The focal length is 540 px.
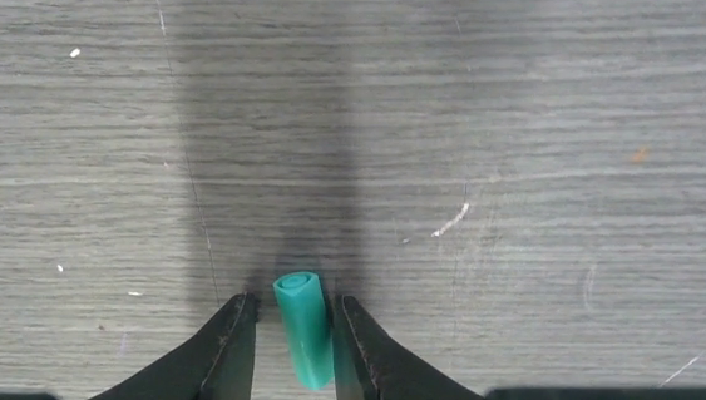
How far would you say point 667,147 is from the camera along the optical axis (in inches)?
5.55

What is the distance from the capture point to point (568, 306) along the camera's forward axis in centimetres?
15.2

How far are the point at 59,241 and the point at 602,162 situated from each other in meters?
0.14

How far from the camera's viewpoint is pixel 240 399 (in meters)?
0.11

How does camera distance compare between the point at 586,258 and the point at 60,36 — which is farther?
the point at 586,258

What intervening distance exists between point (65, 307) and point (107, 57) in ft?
0.23

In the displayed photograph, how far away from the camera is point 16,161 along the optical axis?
0.13 m

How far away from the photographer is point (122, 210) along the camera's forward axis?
0.14m

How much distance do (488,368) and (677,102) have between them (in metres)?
0.08

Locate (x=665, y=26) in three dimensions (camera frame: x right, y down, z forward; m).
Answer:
(0.070, -0.039, 0.133)

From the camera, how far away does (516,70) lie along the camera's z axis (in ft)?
0.44

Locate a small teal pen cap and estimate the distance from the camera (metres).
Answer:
[306, 325], 0.141 metres

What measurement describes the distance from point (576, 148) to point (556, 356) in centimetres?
6.0

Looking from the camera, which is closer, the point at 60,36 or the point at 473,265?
the point at 60,36

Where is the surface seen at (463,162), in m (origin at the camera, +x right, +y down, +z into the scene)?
(0.027, -0.009, 0.139)

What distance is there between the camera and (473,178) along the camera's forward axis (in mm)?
140

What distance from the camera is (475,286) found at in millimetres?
149
